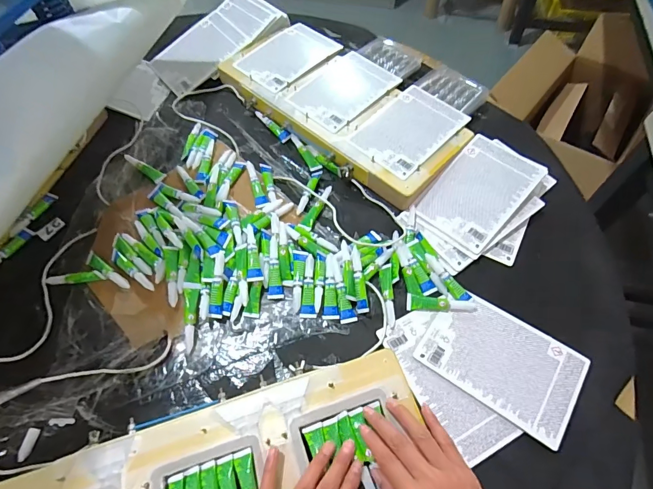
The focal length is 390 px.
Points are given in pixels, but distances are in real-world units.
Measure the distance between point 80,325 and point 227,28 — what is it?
1.856 feet

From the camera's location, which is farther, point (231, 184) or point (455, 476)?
point (231, 184)

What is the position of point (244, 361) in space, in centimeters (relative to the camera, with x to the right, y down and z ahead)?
(-9.8, 14.0, 46.9)

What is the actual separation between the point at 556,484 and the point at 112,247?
58.5cm

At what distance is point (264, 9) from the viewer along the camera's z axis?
732 mm

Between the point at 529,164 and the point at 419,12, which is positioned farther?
the point at 419,12

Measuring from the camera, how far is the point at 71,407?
0.445 m

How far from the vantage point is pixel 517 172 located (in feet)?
1.838

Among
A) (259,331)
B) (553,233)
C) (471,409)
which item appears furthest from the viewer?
(553,233)

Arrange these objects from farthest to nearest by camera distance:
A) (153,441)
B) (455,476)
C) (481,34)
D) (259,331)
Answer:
(481,34) > (259,331) > (153,441) > (455,476)

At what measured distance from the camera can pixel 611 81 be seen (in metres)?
1.311

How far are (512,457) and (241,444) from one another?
279mm

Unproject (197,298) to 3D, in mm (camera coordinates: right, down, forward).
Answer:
(-160, 67, 489)

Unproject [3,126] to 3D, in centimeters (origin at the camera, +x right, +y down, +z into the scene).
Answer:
(-34.2, -12.5, 41.6)

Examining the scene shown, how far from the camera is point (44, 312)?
1.633 ft

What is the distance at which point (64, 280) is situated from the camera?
511 millimetres

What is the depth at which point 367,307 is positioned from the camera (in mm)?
485

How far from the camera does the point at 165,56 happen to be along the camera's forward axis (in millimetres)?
727

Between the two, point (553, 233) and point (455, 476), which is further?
point (553, 233)

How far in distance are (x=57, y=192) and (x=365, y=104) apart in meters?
0.491

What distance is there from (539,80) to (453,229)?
1.007 m

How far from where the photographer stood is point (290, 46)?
701 millimetres

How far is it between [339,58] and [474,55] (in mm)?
1769
